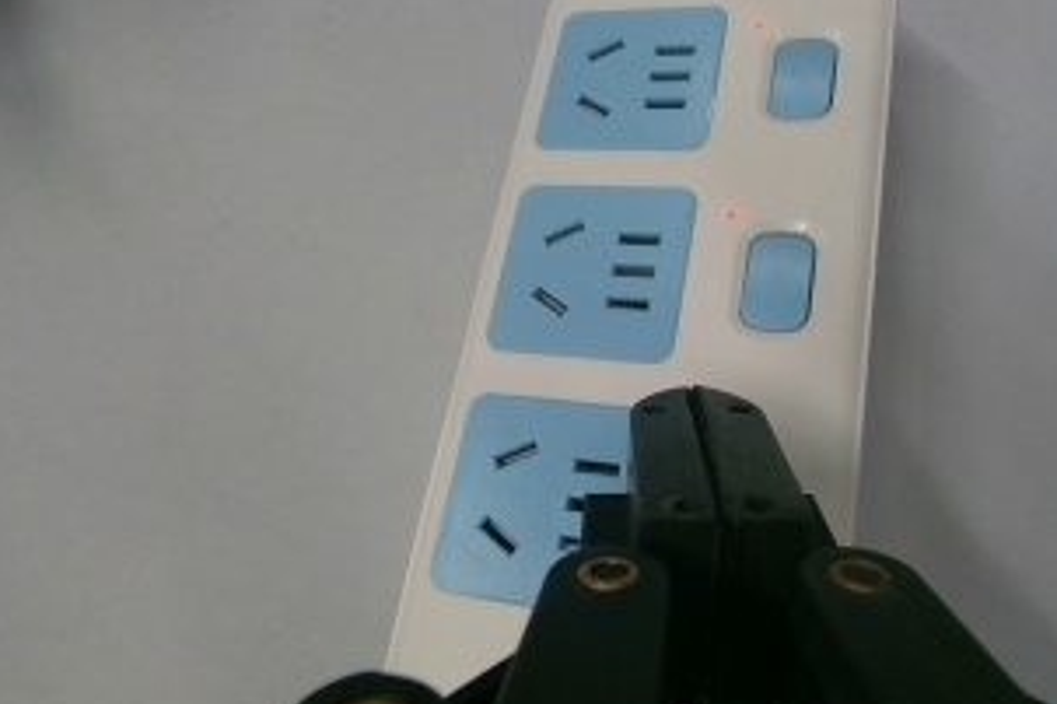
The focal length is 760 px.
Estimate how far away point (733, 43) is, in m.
0.146
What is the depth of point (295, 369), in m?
0.182
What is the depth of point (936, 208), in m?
0.156
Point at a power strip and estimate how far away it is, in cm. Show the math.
Position in the image: (712, 166)
Edges: (482, 286), (866, 379)
Size in pixels = sqrt((866 - 482)^2 + (379 - 286)^2) = 395 px
Physical size ≈ 6.9 cm
Distance = focal length * physical size / size in pixels = 760 * 6.9 / 395 = 13.3 cm
